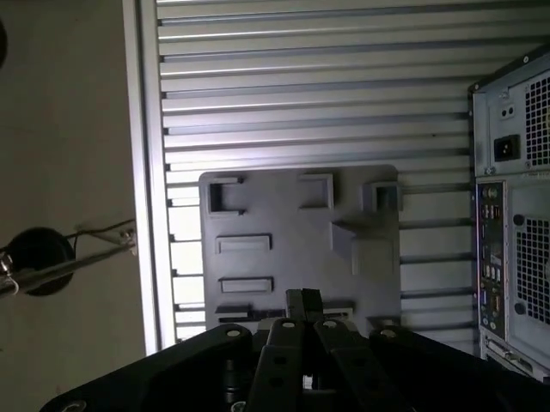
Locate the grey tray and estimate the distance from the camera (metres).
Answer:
[284,207], 0.370 metres

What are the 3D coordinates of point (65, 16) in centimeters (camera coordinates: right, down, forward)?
(-70.9, -65.3, 113.5)

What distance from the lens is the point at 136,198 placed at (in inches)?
14.84

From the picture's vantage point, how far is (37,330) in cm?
117.0

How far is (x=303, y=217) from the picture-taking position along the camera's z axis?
14.56 inches

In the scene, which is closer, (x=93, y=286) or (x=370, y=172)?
(x=370, y=172)

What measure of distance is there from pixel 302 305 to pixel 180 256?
0.260 m

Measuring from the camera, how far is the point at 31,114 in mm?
1153

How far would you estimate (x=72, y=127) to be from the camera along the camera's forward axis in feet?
3.774

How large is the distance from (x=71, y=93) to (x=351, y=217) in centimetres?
117.1

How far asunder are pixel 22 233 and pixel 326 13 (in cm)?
124.3

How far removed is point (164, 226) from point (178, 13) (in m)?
0.235

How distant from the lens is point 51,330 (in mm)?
1169

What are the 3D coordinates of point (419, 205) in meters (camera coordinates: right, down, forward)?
(0.161, -0.005, 0.377)

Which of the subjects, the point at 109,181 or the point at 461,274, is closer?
the point at 461,274

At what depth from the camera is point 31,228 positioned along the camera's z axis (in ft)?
3.802

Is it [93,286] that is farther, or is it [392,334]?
[93,286]

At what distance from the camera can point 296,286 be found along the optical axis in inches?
14.65
